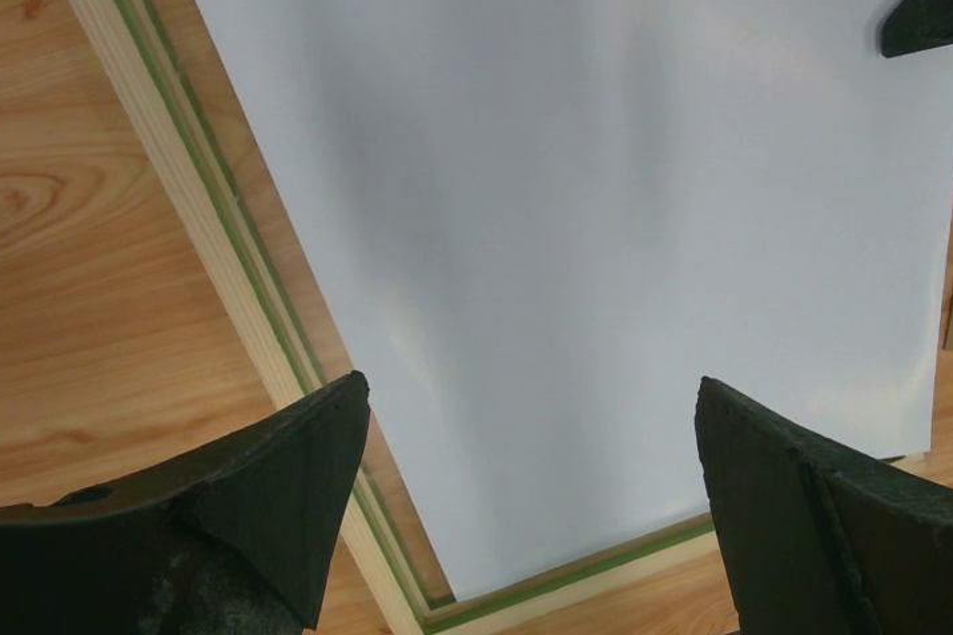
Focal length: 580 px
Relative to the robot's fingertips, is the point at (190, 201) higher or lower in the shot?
In the shot, the point at (190, 201) appears higher than the robot's fingertips.
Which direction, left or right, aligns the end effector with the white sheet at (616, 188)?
From the hand's current position, the white sheet at (616, 188) is to the right.
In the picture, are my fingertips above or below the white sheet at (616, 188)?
In the picture, the fingertips are below the white sheet at (616, 188).
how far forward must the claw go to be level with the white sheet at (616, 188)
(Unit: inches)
The white sheet at (616, 188) lies ahead of the gripper tips, along the gripper axis, by 6.0 inches.
